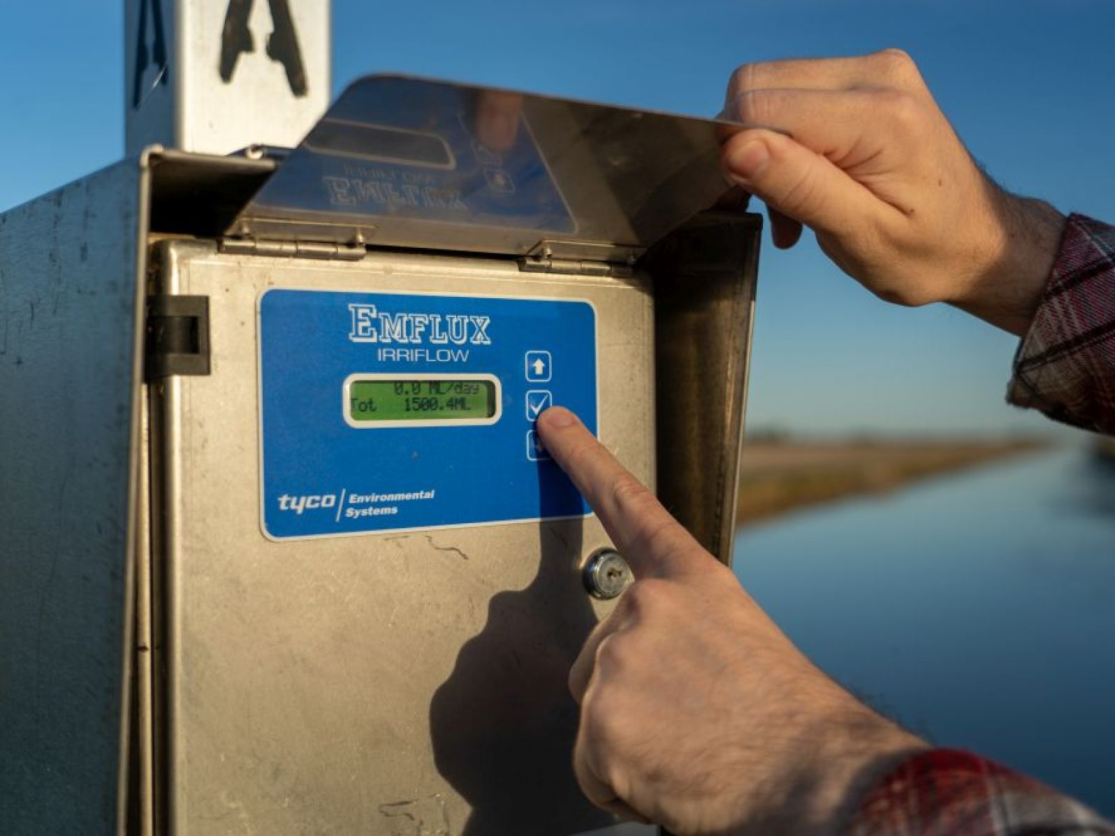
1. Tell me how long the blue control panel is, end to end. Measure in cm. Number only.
16.0
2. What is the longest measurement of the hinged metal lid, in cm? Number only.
20.4
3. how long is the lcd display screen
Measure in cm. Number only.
7.3
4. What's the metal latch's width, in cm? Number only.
2.8
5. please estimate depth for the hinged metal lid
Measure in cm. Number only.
82.8
